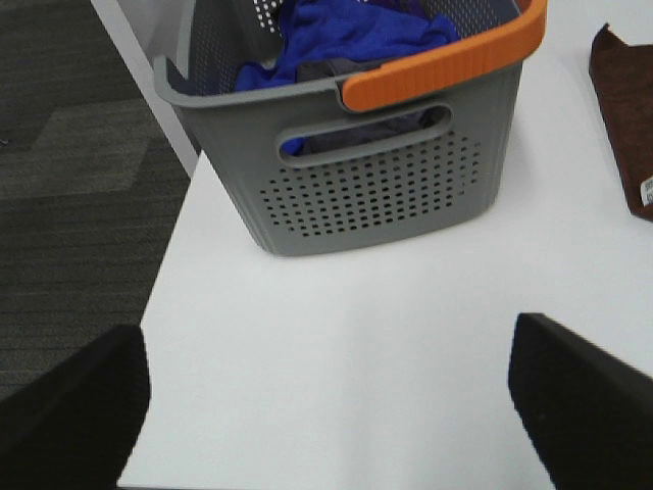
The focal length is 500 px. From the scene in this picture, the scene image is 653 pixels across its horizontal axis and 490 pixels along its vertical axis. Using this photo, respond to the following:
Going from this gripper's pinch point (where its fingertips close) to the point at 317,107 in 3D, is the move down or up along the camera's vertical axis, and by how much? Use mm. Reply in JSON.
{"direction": "up", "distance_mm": 104}

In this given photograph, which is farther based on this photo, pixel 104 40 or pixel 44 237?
pixel 104 40

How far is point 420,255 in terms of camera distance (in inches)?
17.37

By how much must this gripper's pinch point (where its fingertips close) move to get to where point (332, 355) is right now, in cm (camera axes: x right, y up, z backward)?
(0.6, -7.3, -27.6)

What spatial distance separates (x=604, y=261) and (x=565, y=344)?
0.353m

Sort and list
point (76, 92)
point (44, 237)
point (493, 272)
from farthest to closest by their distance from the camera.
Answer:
point (76, 92) → point (44, 237) → point (493, 272)

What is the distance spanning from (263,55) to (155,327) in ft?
1.251

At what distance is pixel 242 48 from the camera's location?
24.67 inches

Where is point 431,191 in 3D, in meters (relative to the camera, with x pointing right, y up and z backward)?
(0.085, 0.025, -0.401)

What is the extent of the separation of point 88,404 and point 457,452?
301mm

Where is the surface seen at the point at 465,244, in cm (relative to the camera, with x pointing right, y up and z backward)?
(12.3, -1.9, -44.0)

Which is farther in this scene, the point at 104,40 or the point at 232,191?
the point at 104,40

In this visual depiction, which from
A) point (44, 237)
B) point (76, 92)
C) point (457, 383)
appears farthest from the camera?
point (76, 92)

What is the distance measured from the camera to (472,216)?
0.447m

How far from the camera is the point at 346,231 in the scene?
428 millimetres

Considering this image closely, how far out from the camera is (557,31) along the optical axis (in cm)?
61.3

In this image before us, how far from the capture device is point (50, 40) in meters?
2.535

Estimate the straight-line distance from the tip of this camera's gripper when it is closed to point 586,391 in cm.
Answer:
5.6

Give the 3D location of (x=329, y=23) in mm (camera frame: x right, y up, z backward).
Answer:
(5, 235, -599)

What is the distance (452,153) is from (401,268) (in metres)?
0.114

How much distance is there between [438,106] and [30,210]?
1.745 meters

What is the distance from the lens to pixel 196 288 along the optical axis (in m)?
0.464

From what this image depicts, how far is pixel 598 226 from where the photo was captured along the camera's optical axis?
42.8 centimetres

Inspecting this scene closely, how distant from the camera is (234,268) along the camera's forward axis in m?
0.471

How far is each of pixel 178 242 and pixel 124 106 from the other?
5.727 feet

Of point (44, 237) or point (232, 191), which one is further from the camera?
point (44, 237)

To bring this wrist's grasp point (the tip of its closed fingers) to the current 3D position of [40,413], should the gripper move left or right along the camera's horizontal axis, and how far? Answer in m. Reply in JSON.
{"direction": "left", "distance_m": 0.044}
